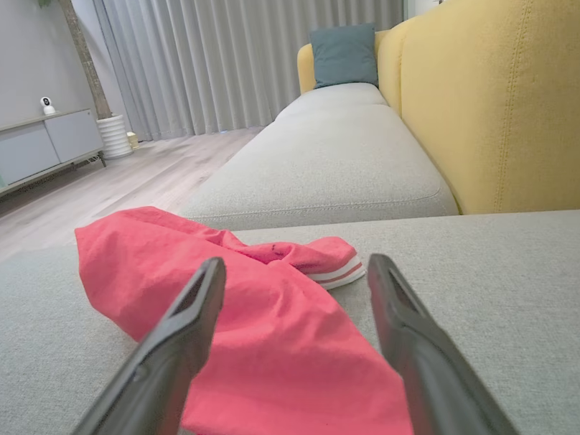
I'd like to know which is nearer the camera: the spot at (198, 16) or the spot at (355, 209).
The spot at (355, 209)
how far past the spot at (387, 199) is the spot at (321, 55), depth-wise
2.04 meters
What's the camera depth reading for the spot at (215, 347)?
0.21 meters
